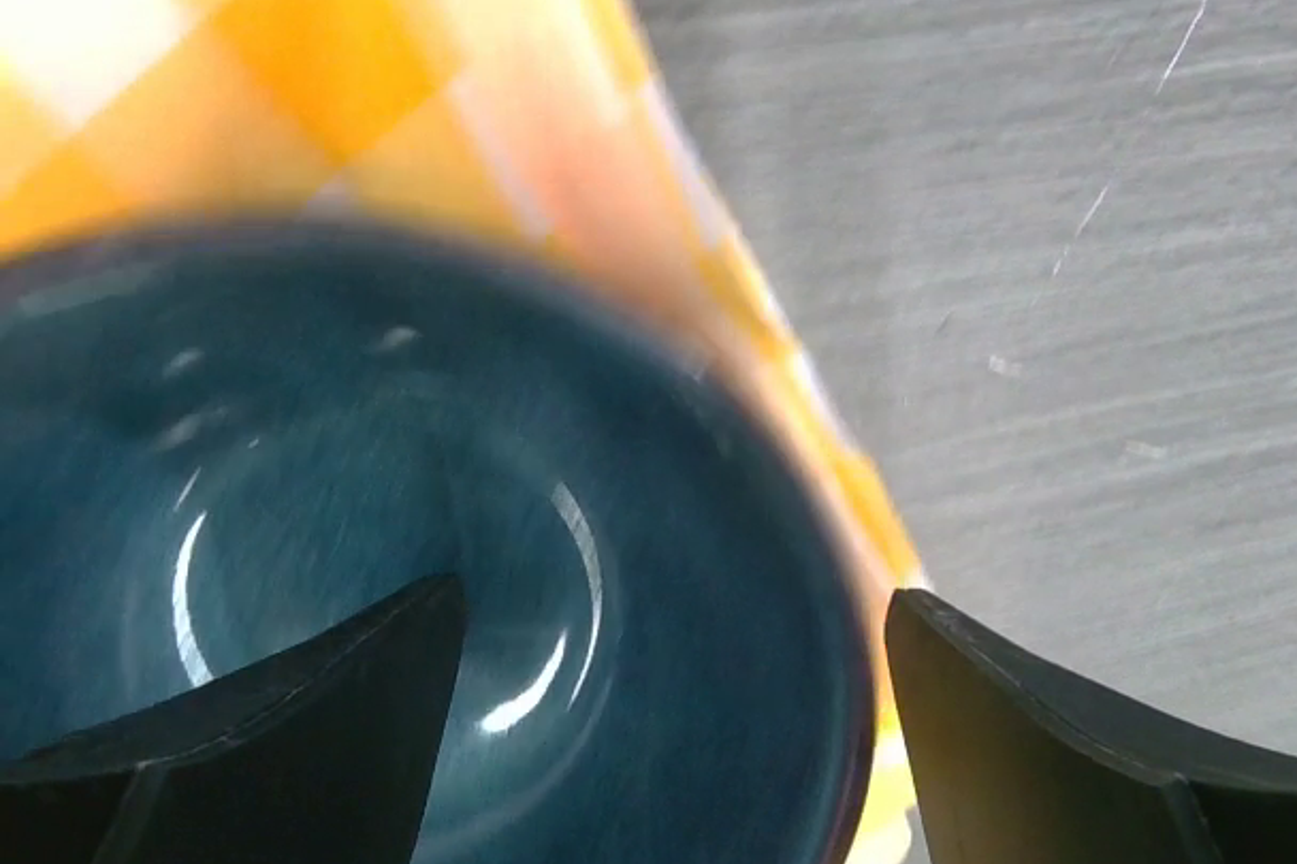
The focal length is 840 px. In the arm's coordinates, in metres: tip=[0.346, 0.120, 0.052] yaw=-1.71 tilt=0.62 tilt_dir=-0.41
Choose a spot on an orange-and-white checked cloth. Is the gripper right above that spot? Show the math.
Orange-and-white checked cloth: at (201, 97)
Spot straight below the gripper: (664, 595)
Gap right in the picture ≈ -0.068 m
Gap up in the picture ≈ 0.082 m
Picture right, in the arm's axes = (cos(yaw), sin(yaw)) = (cos(-1.71), sin(-1.71)) = (-0.139, -0.990)
Picture up, in the arm's axes = (-sin(yaw), cos(yaw)) = (0.990, -0.139)
Move = gap right × picture right + gap up × picture up = -0.068 × (-0.139, -0.990) + 0.082 × (0.990, -0.139) = (0.091, 0.056) m
Goal = tip + move = (0.346, 0.120) + (0.091, 0.056) = (0.437, 0.176) m
Length of the move = √(0.091² + 0.056²) = 0.107 m
Lined up (within 0.02 m)? 0.107 ≥ 0.02, so no
